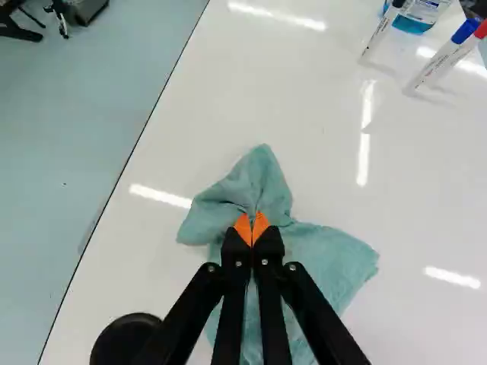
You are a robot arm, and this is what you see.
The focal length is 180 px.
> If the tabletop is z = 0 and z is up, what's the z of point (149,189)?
0 millimetres
